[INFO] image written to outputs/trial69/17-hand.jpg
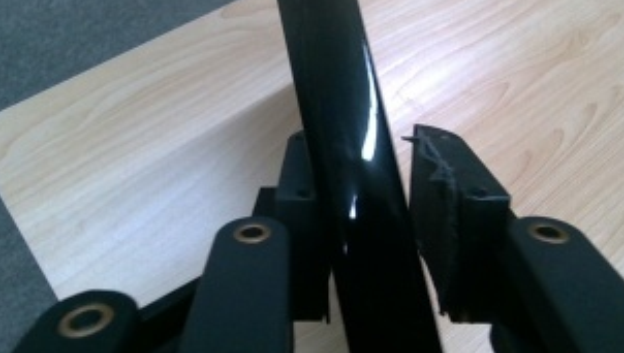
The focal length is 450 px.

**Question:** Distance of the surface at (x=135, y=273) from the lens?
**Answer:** 32.4 cm.

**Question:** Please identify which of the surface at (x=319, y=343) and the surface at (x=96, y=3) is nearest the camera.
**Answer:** The surface at (x=319, y=343).

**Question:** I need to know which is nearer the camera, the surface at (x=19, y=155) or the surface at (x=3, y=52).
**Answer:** The surface at (x=19, y=155).

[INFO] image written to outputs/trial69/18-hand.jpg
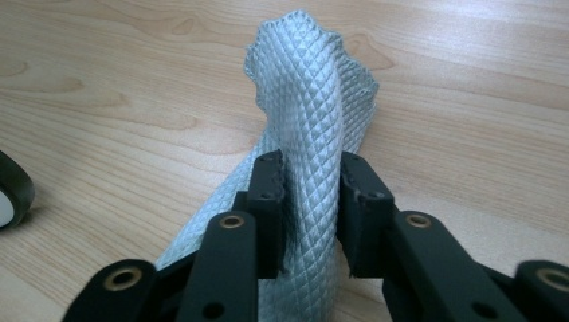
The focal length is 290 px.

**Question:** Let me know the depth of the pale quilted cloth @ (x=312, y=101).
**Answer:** 8.0 cm.

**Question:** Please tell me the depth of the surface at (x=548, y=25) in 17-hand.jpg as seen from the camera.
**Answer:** 42.3 cm.

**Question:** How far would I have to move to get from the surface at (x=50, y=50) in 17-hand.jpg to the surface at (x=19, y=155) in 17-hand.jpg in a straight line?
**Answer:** 80.3 cm.

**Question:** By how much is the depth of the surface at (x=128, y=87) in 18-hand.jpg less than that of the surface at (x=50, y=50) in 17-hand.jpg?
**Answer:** 82.8 cm.

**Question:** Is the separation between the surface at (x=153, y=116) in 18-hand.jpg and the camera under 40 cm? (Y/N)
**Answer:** Y.

